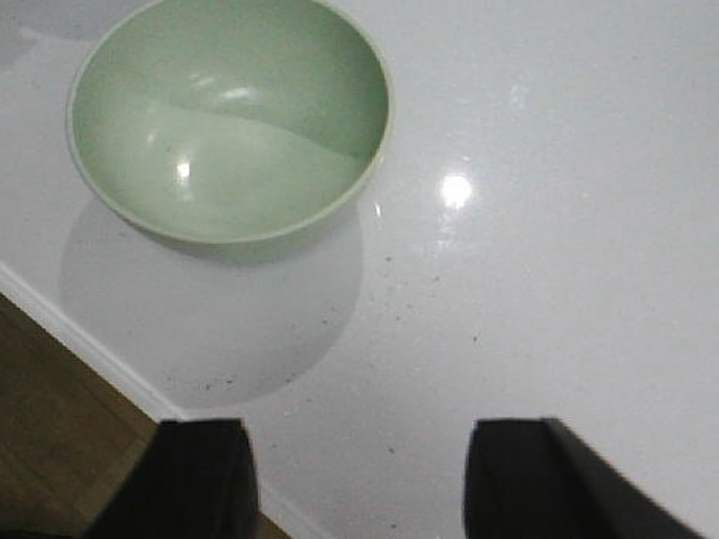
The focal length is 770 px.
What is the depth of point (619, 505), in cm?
8.6
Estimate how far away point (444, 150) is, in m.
0.38
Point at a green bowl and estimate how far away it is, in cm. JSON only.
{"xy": [230, 108], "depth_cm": 36.5}
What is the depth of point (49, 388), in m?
1.19
